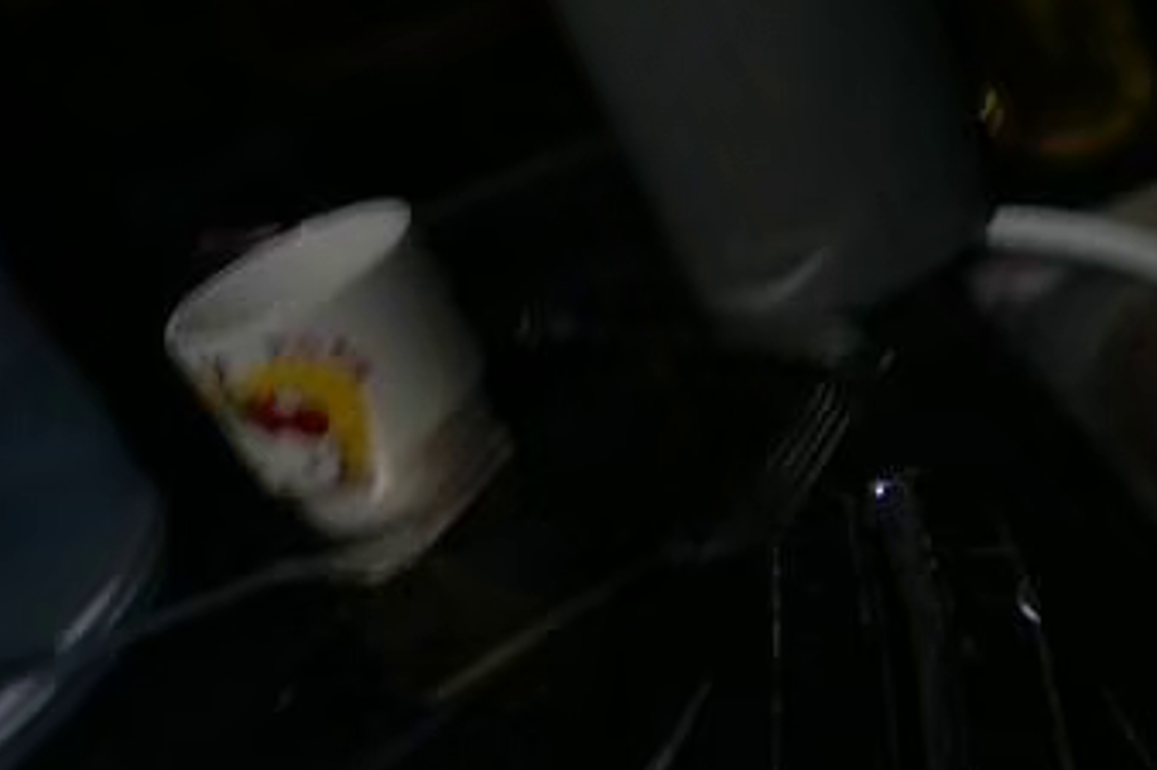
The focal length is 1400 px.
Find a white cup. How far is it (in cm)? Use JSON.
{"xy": [330, 354], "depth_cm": 41.8}
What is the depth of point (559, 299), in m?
0.538
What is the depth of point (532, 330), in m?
0.531
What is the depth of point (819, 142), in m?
0.428
